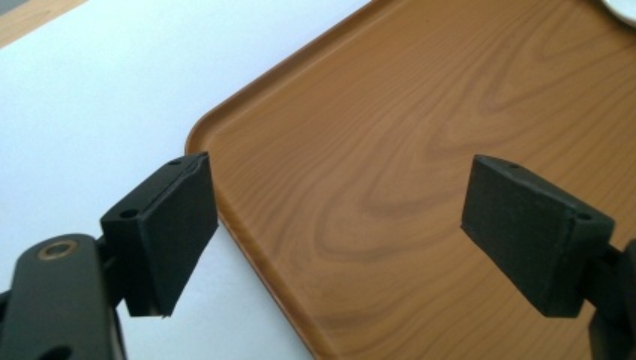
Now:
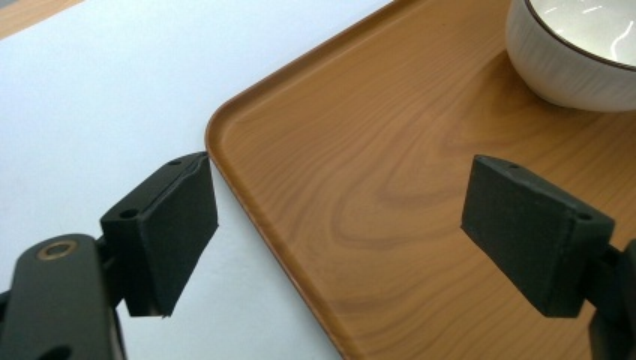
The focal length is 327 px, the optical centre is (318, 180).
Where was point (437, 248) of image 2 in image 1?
[424, 257]
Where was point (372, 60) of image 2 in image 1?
[354, 63]
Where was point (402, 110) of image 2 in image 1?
[386, 113]
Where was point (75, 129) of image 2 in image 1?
[58, 149]
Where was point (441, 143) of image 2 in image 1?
[427, 146]
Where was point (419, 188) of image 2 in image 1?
[404, 195]
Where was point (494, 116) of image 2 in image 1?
[481, 115]
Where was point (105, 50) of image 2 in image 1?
[86, 66]
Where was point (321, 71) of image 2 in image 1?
[302, 77]
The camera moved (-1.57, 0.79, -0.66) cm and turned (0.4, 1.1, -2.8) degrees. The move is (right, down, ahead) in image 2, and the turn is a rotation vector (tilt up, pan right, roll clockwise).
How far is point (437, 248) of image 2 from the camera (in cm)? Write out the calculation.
Match in image 1: (424, 257)
Lens distortion: small
With the camera's turn undone = (424, 257) rotated by (-0.4, -1.1, 2.8) degrees = (413, 264)
Parallax in x = 413 - 437 = -24 px
Pixels from centre = 413 - 318 = 95 px
Depth = (focal length · move right - pixels from centre · move ahead) / parallax = (327 · (-1.57) - 95 · (-0.66)) / (-24) = (-513.39 - (-62.7)) / (-24) = -450.69 / (-24) = 18.8 cm
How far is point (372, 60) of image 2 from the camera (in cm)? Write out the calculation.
Match in image 1: (354, 63)
Lens distortion: small
With the camera's turn undone = (354, 63) rotated by (-0.4, -1.1, 2.8) degrees = (353, 68)
Parallax in x = 353 - 372 = -19 px
Pixels from centre = 353 - 318 = 35 px
Depth = (focal length · move right - pixels from centre · move ahead) / parallax = (327 · (-1.57) - 35 · (-0.66)) / (-19) = (-513.39 - (-23.1)) / (-19) = -490.29 / (-19) = 25.8 cm
